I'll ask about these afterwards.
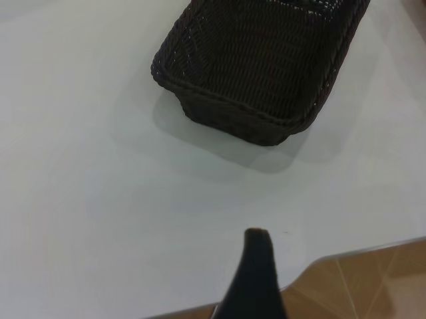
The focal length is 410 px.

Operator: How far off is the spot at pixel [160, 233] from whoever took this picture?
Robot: 0.487 metres
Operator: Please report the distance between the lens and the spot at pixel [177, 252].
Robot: 0.476 metres
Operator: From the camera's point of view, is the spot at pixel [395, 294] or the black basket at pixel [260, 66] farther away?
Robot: The spot at pixel [395, 294]
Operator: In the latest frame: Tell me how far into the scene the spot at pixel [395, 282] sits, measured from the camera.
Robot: 1.322 metres
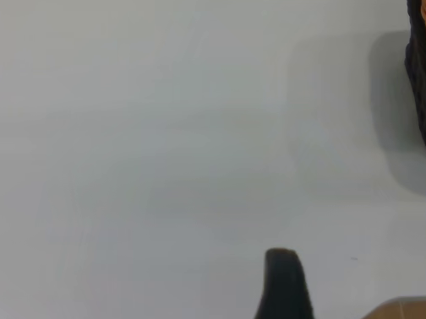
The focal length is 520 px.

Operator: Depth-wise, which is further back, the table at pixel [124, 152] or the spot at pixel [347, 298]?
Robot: The table at pixel [124, 152]
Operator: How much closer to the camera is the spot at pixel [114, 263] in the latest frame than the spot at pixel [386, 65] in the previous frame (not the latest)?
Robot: 0.118 metres
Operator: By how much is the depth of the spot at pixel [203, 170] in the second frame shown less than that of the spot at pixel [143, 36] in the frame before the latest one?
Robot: 0.106 metres
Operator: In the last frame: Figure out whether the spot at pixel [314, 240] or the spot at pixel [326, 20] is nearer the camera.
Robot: The spot at pixel [314, 240]
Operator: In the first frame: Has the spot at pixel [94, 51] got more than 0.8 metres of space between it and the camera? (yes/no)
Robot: No
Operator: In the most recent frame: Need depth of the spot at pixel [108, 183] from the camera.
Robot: 0.519 metres
